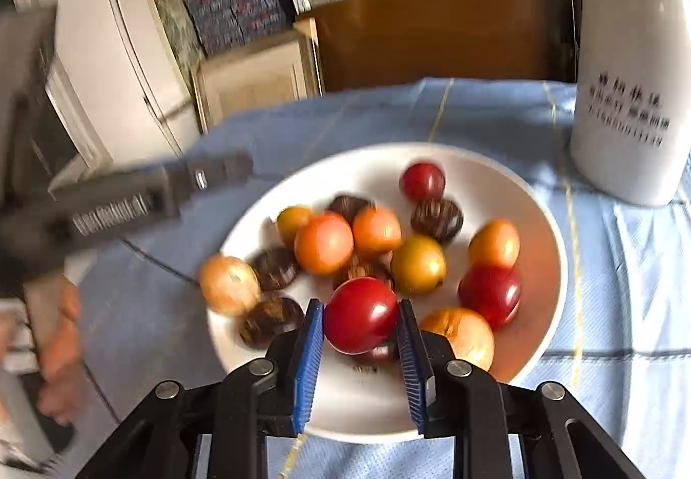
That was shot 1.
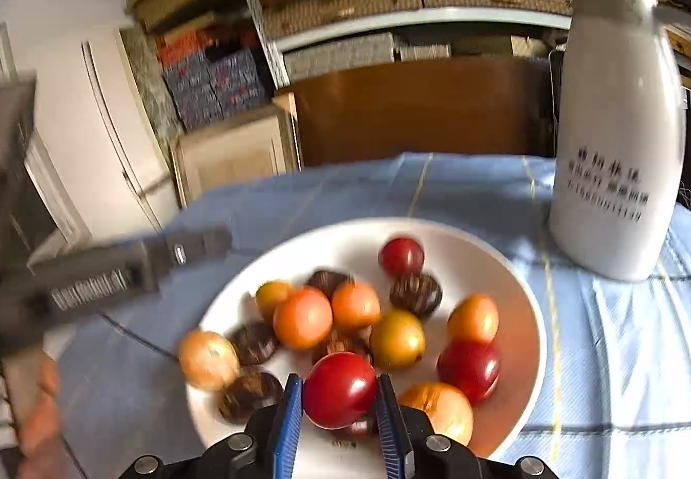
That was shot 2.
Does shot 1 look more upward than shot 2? no
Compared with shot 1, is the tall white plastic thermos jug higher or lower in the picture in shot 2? lower
